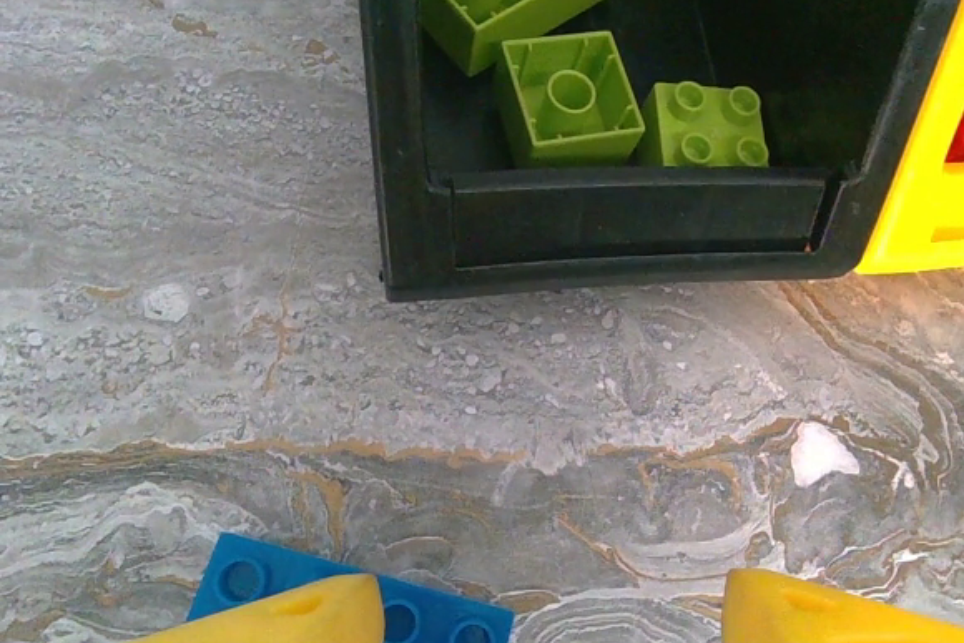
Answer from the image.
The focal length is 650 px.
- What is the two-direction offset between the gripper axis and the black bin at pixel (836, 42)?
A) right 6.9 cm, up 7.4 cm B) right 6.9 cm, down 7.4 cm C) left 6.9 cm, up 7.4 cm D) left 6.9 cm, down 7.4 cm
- A) right 6.9 cm, up 7.4 cm
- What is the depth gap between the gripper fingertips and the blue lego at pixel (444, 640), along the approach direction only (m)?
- 0.027 m.
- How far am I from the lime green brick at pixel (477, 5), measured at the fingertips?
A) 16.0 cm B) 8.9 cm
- A) 16.0 cm
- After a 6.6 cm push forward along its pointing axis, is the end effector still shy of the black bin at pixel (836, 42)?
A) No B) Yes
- B) Yes
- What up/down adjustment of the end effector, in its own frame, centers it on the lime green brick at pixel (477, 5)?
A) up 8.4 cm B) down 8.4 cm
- A) up 8.4 cm
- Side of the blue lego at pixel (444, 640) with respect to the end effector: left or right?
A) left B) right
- A) left
